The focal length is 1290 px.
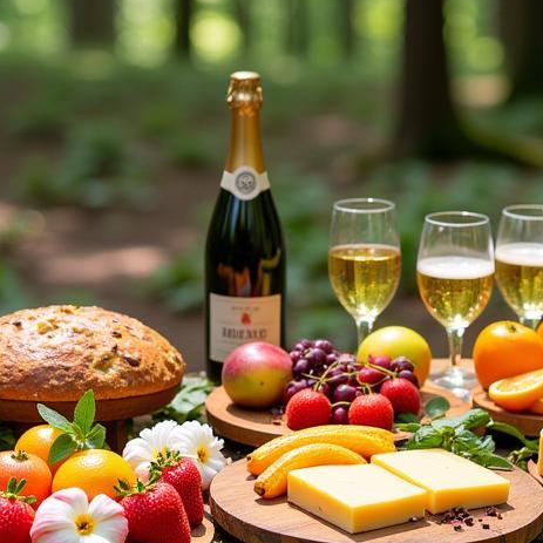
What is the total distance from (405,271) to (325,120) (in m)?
6.41

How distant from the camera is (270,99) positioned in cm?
1514

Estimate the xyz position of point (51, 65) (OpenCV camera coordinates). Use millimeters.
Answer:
(-2831, -2662, 17036)

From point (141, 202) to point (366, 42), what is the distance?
3023 cm

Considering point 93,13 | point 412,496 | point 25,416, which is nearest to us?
point 412,496

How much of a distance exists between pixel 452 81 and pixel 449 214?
8.64 meters

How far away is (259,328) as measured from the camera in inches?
126

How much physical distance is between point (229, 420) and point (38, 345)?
445 millimetres

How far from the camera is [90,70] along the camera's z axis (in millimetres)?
16430

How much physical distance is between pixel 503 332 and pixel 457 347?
0.26 m

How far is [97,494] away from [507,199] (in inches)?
320

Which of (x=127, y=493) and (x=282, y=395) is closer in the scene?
(x=127, y=493)

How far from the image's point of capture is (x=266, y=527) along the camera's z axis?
2304 millimetres

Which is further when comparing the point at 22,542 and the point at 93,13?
the point at 93,13

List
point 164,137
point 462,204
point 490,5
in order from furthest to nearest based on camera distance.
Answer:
point 490,5 → point 164,137 → point 462,204

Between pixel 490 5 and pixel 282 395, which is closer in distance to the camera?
pixel 282 395

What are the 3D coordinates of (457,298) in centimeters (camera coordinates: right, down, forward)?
(44, 6, 298)

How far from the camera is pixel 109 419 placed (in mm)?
2807

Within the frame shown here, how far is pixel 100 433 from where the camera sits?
98.3 inches

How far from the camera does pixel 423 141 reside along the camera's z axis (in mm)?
11072

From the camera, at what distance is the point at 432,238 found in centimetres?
302

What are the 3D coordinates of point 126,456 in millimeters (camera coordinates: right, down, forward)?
(-278, 357, 2500)

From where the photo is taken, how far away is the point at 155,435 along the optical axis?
8.45ft
